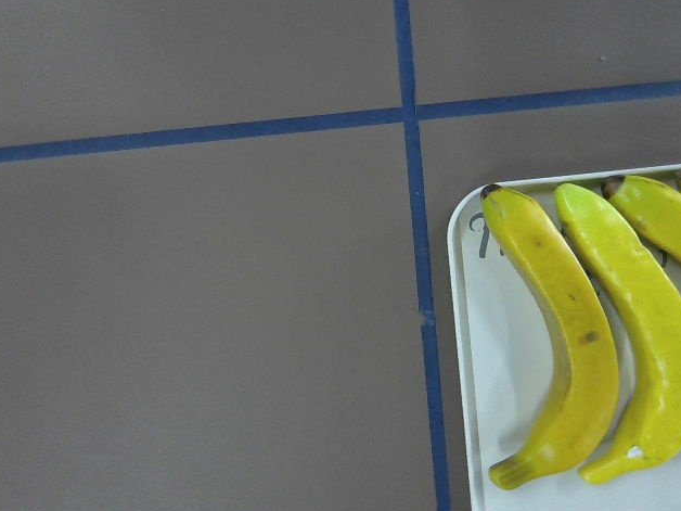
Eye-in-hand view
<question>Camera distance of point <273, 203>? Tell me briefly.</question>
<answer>Around 336 mm.</answer>
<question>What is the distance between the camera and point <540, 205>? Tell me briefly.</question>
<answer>About 331 mm from the camera.</answer>
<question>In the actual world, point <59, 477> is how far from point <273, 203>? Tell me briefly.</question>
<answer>roughly 244 mm</answer>
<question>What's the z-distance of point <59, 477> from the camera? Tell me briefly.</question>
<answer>Approximately 350 mm.</answer>
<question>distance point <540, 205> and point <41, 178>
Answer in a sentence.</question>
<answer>They're about 332 mm apart.</answer>
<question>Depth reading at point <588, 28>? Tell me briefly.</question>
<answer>325 mm, roughly.</answer>
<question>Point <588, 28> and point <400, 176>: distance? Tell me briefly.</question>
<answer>Around 153 mm.</answer>
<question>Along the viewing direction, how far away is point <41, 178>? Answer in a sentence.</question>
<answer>The camera is 337 mm from point <41, 178>.</answer>
